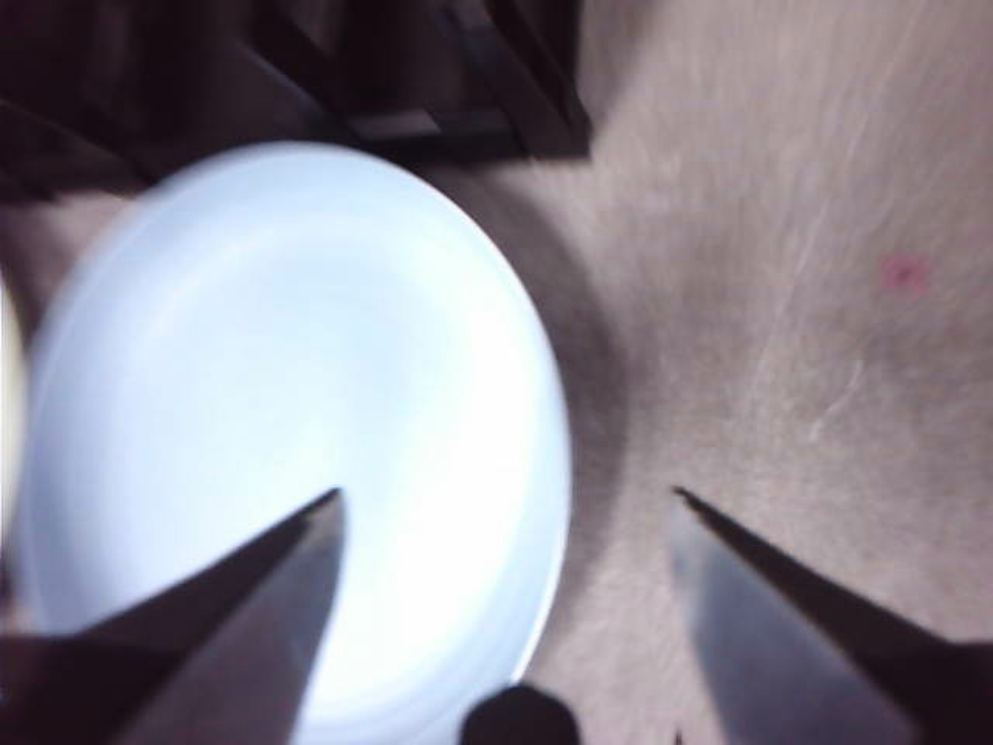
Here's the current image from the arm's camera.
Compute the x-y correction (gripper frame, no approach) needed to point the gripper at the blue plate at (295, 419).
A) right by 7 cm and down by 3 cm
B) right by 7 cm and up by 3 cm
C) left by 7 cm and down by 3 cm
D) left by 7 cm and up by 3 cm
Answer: C
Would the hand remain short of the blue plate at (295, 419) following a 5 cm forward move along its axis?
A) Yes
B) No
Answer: A
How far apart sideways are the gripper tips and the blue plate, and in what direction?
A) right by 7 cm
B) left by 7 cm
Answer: B
